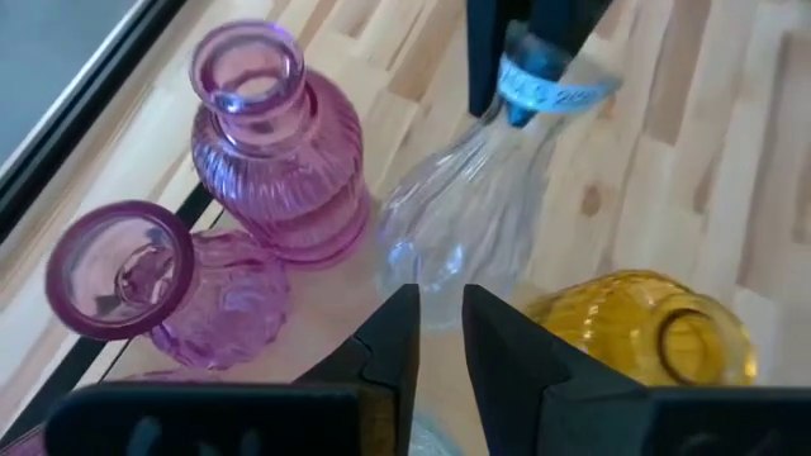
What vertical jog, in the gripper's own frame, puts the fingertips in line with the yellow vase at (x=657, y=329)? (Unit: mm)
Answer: down: 20 millimeters
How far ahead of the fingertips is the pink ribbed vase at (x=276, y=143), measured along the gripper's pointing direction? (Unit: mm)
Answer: approx. 29 millimeters
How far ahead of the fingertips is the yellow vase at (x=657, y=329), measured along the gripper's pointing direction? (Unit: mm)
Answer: approx. 18 millimeters
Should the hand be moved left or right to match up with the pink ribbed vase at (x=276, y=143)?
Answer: left
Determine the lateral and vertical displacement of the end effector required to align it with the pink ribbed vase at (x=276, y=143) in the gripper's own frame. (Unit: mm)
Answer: left: 50 millimeters / up: 38 millimeters
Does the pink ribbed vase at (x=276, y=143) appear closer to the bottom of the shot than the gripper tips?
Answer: no
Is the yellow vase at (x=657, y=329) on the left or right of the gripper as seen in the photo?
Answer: right
